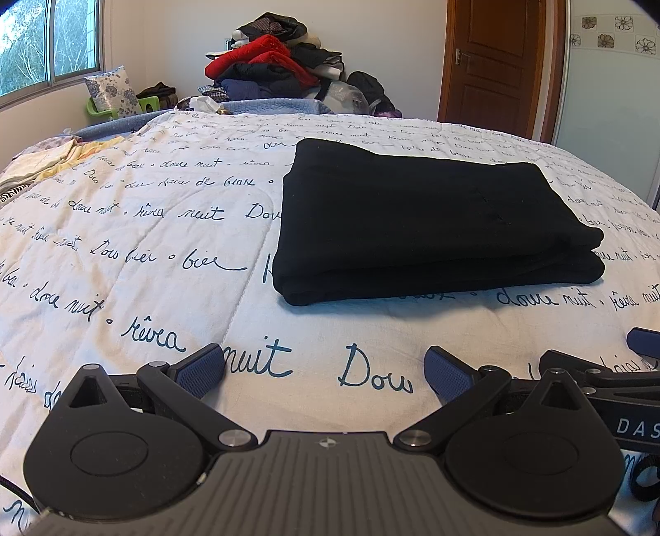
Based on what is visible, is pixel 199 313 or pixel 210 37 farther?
pixel 210 37

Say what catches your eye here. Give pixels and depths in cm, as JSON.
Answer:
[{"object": "black pants", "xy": [420, 222], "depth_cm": 18.9}, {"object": "bedspread", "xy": [135, 255], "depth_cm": 21.7}]

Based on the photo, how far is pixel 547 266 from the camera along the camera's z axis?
18.5cm

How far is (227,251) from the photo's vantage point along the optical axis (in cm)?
21.9

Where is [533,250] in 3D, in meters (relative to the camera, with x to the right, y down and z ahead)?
(0.138, -0.019, 0.173)

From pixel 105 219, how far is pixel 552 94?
1782 mm

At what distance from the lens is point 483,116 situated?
6.782ft

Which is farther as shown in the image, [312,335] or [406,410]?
[312,335]

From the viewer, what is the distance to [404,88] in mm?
2068

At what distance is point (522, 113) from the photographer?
77.78 inches

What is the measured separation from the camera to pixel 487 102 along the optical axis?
1.990 meters

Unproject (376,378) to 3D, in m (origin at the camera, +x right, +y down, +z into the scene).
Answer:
(0.024, 0.047, 0.142)

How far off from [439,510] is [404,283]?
0.456 feet

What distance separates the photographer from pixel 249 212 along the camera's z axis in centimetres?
26.3

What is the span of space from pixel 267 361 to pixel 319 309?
44 millimetres

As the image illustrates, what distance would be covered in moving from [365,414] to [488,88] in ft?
8.962

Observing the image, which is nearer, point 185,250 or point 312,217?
point 312,217

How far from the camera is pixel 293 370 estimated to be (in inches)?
5.73
